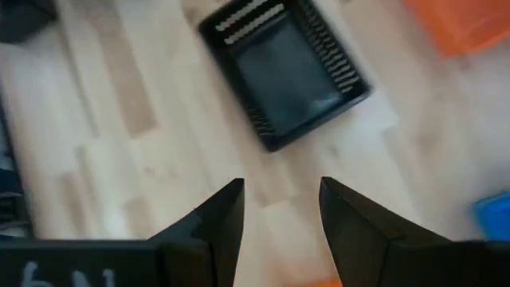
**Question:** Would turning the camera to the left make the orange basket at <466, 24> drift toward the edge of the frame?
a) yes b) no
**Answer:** a

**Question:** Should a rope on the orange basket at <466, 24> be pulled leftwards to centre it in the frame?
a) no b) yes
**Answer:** b

